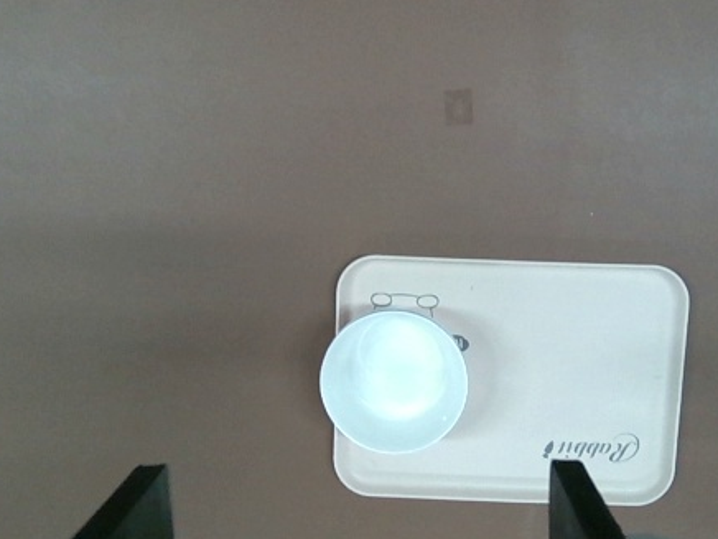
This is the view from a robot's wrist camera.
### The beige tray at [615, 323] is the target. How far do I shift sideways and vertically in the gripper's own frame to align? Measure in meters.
Go 0.196m right and 0.052m down.

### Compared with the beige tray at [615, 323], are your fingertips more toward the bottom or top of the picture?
The fingertips are nearer the bottom of the picture than the beige tray at [615, 323].

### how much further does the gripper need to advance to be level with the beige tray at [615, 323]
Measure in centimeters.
About 39.4cm along the axis.

